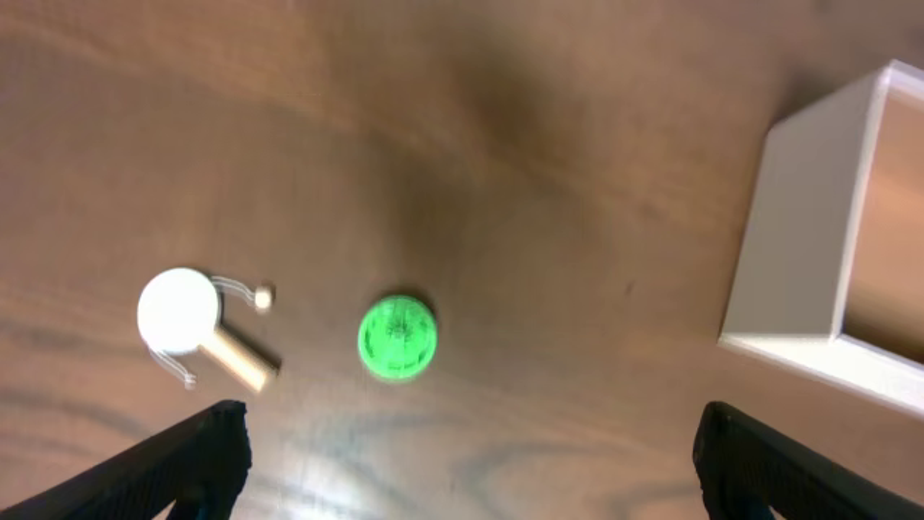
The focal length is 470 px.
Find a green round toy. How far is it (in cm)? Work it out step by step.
Pixel: (396, 341)
Edge pixels: (397, 296), (397, 380)
Size in pixels = 380 − 296 = 84 px
True size ≈ 5.5 cm
Distance = focal length × true size / size in pixels = 470 × 5.5 / 84 = 30.8 cm
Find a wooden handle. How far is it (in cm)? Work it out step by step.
Pixel: (223, 347)
Edge pixels: (211, 336), (266, 381)
Size in pixels = √((266 − 211)² + (381 − 336)²) = 71 px
True size ≈ 4.7 cm
Distance = focal length × true size / size in pixels = 470 × 4.7 / 71 = 31.1 cm
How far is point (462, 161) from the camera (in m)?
0.358
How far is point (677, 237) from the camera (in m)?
0.372
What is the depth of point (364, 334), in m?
0.307
